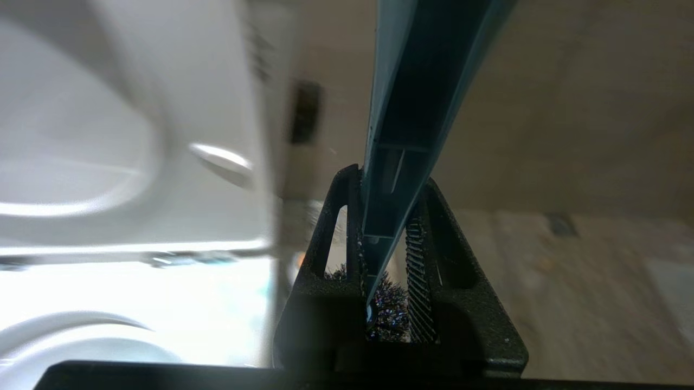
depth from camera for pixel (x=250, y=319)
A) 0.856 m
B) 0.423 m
B

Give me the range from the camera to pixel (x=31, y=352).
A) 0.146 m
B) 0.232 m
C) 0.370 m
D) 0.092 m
C

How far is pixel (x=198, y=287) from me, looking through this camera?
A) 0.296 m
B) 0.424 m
B

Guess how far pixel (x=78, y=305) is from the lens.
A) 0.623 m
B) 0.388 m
B

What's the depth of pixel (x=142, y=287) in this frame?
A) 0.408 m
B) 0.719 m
A

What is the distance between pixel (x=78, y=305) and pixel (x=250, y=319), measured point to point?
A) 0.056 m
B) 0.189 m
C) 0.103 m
B

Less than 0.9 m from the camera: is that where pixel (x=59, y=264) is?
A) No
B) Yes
B

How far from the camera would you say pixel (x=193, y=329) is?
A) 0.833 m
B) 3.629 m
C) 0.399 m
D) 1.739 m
C

